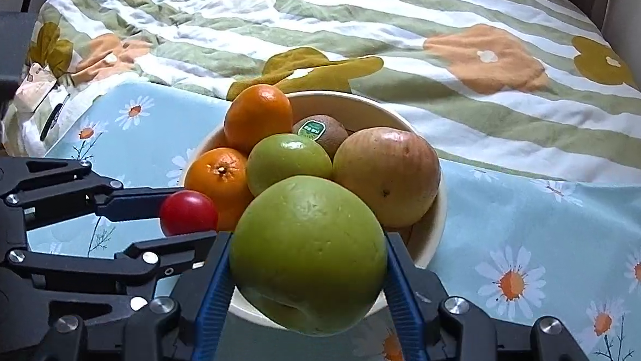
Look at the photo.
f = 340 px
In image terms, the vertical direction the big green fruit at (306,248) must move to reach the bowl at (358,113) is up.
The photo shows the cherry tomato at (189,212), relative to the big green fruit at (306,248), on the left.
the depth move for the bowl at (358,113) to reach the big green fruit at (306,248), relative to the camera, is closer
Horizontal move in the image needed to bring the cherry tomato at (189,212) to the bowl at (358,113): right.
Vertical direction in the photo, the bowl at (358,113) to the cherry tomato at (189,212): down.
In terms of distance from the viewer, the bowl at (358,113) is, compared with the cherry tomato at (189,212), farther.
